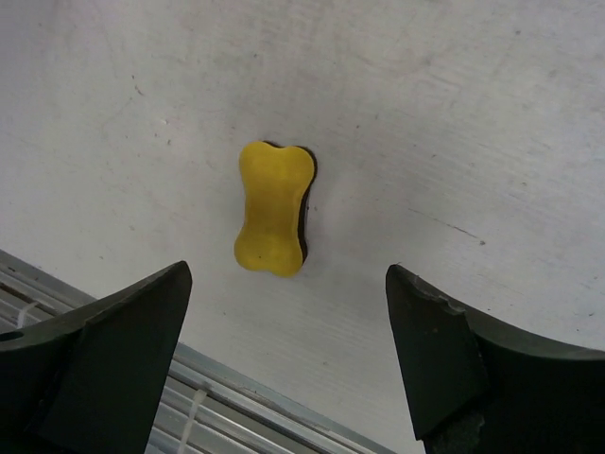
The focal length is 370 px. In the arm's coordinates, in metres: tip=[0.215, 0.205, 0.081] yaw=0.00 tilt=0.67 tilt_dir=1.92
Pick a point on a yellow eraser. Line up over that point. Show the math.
Yellow eraser: pixel (278, 175)
Going straight down, the gripper lands at: (323, 231)
Error right in the picture: about -0.019 m
Error up in the picture: about 0.033 m
Picture right, in the arm's axes = (cos(yaw), sin(yaw)) = (cos(0.00), sin(0.00)) = (1.000, 0.000)
Picture up, in the arm's axes = (-sin(yaw), cos(yaw)) = (0.000, 1.000)
Move = error right * picture right + error up * picture up = -0.019 * (1.000, 0.000) + 0.033 * (0.000, 1.000) = (-0.019, 0.033) m
New position = tip + move = (0.215, 0.205) + (-0.019, 0.033) = (0.196, 0.238) m
Length of the move = sqrt((-0.019)^2 + 0.033^2) = 0.038 m
Lined up already (within 0.02 m)? 0.038 >= 0.02, so no
